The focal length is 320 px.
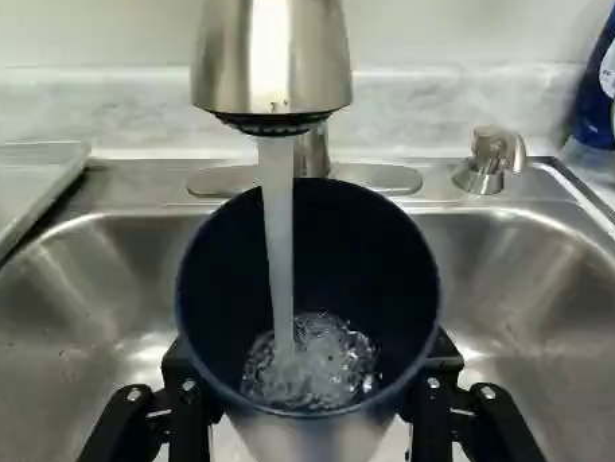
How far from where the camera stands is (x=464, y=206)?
0.305 meters

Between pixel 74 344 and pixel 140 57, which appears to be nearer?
pixel 74 344

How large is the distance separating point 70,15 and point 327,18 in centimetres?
37.7

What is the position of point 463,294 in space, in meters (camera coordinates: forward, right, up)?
(0.348, 0.172, -0.070)

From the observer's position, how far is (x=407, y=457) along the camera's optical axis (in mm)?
322

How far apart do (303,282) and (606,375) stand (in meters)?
0.262

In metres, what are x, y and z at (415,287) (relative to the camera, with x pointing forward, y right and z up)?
(0.120, 0.041, -0.022)

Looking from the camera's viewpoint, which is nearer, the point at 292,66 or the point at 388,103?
the point at 292,66

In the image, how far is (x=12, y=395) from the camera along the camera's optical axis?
0.249 m

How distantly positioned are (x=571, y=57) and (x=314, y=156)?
308 mm

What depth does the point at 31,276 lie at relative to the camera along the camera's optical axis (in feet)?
0.893

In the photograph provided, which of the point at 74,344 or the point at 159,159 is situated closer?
the point at 74,344

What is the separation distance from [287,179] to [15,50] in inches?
17.00

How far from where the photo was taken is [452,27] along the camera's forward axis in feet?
1.108

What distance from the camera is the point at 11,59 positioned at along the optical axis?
353 millimetres

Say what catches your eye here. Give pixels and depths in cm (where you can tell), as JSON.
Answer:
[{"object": "faucet", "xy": [273, 35], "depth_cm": 9.0}, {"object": "cup", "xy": [315, 430]}]

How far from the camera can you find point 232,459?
320 mm

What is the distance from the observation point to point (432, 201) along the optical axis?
31.1cm
